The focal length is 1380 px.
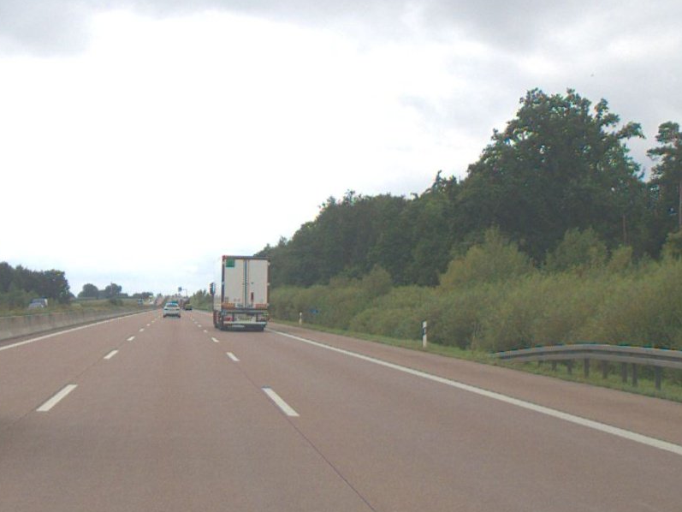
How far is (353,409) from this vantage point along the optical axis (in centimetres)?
2039

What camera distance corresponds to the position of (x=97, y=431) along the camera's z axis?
16276mm

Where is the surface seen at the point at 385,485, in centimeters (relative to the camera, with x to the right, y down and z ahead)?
(38, 189, 1200)

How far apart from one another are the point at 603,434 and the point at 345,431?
10.2ft

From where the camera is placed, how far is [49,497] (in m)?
10.8

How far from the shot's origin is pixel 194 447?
14695 millimetres

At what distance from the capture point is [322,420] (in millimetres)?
18435

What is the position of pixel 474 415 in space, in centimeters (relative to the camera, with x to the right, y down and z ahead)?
(186, 215, 1966)

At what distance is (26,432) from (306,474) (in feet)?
15.6

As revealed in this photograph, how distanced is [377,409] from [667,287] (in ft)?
62.1

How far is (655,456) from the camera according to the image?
48.5 ft

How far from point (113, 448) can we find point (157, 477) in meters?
2.46

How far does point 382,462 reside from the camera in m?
13.6

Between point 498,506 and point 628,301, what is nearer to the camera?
point 498,506

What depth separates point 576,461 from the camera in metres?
14.2

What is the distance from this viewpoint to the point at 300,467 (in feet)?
43.2

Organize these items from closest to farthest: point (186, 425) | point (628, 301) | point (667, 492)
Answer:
1. point (667, 492)
2. point (186, 425)
3. point (628, 301)

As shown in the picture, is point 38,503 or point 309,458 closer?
point 38,503

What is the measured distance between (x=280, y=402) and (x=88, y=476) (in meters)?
9.61

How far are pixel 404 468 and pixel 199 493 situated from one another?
2937 millimetres

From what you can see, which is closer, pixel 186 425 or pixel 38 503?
pixel 38 503

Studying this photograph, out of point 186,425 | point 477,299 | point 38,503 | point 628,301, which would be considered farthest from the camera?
point 477,299

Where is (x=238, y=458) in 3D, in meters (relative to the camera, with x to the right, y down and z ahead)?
(-1.03, 1.93, 13.78)
